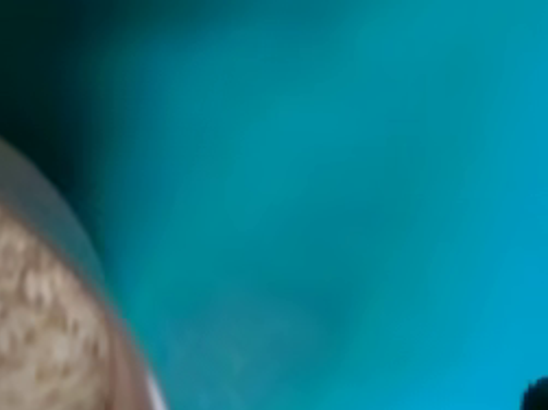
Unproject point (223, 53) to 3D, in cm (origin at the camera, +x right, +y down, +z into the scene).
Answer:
(-0.9, -2.6, 12.1)

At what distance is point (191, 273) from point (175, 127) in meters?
0.03

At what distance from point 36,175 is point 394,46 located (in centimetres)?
6.7

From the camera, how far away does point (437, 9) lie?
0.412ft

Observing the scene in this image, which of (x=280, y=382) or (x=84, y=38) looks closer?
(x=84, y=38)

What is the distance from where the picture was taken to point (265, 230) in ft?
0.45

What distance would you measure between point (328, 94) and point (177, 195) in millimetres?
33

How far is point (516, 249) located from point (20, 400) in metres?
0.10

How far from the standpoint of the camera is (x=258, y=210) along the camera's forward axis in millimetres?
135

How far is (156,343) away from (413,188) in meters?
0.06

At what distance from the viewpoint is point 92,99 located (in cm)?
12.0

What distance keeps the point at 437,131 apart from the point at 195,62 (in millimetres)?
48

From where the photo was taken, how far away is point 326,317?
0.15m

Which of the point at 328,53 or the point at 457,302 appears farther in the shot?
the point at 457,302

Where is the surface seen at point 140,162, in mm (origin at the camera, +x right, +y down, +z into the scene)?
(-24, -8, 127)

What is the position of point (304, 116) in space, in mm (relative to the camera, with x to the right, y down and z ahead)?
(5, -16, 129)

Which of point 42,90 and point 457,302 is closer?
point 42,90

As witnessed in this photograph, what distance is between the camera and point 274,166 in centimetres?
13.2

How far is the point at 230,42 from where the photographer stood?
0.397ft

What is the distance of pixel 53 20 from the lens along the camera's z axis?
11.4 centimetres

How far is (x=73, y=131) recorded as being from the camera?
0.12 metres
